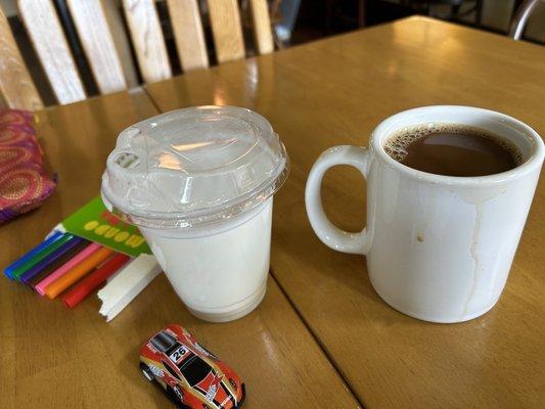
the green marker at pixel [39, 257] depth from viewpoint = 46.6cm
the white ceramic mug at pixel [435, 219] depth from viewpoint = 36.5cm
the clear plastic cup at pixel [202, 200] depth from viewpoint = 36.9cm
